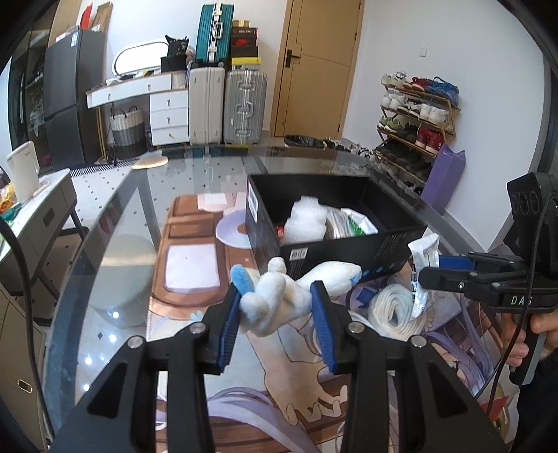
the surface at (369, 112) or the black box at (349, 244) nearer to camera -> The black box at (349, 244), I think.
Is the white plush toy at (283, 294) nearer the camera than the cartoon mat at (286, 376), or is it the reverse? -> The closer one is the white plush toy.
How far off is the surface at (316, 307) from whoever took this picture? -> I'd estimate 10.3 cm.
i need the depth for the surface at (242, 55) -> 135.3 cm.
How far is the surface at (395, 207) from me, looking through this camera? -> The camera is 24.0 cm from the surface at (395, 207).
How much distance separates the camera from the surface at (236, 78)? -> Looks like 138.8 cm.
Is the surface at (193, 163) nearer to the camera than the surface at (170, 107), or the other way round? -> The surface at (193, 163), I think.
